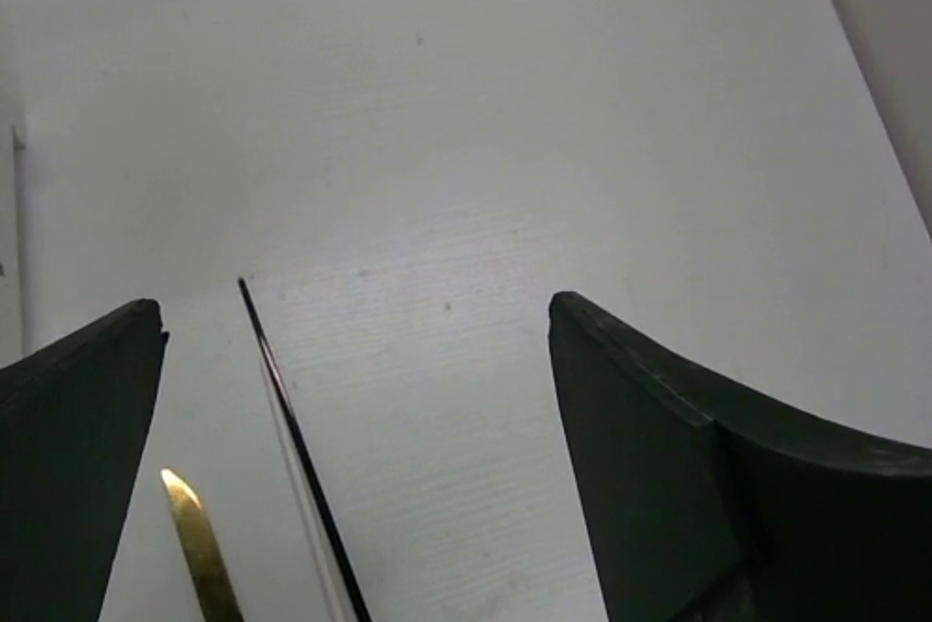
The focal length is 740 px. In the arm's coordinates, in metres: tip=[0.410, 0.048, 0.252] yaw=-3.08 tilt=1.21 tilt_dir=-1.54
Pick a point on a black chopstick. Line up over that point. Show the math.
Black chopstick: at (312, 480)
Spot straight below the gripper: (337, 405)
Error right in the image ≈ -0.012 m
Error up in the image ≈ -0.035 m
Image right, in the arm's axes = (cos(yaw), sin(yaw)) = (cos(-3.08), sin(-3.08)) = (-0.998, -0.062)
Image up, in the arm's axes = (-sin(yaw), cos(yaw)) = (0.062, -0.998)
Move = error right × image right + error up × image up = -0.012 × (-0.998, -0.062) + (-0.035) × (0.062, -0.998) = (0.010, 0.036) m
Target = tip + move = (0.410, 0.048) + (0.010, 0.036) = (0.420, 0.084) m
Distance to move = √(0.010² + 0.036²) = 0.037 m
Lined up before the move (within 0.02 m)? 0.037 ≥ 0.02, so no
